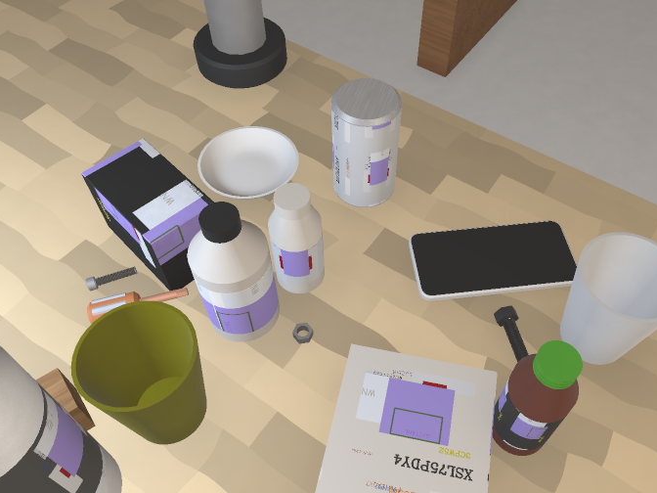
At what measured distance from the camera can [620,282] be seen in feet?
1.718

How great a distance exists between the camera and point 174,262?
0.557m

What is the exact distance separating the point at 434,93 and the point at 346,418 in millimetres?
1728

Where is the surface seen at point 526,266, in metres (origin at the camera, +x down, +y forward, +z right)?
(0.020, 0.582, 0.194)

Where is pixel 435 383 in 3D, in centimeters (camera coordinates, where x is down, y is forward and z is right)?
(11.3, 49.6, 8.8)

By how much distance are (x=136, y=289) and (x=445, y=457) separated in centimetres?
32.4

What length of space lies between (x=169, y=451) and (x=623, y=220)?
495 mm

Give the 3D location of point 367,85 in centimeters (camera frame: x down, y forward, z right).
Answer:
(-15.2, 57.2, 3.7)

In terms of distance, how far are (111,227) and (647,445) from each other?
53.0 cm

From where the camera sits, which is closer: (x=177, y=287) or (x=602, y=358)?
(x=602, y=358)

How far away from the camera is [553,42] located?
2.199 metres

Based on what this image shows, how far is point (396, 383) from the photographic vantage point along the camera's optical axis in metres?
0.497

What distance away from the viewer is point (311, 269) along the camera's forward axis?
0.555 metres

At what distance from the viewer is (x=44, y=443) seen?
14.32 inches

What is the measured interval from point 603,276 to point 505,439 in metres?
0.172

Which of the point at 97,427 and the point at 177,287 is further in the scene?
the point at 177,287

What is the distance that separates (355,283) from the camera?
1.925 ft

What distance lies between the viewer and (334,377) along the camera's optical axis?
0.530 m

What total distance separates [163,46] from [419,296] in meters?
0.494

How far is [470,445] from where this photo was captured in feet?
1.524
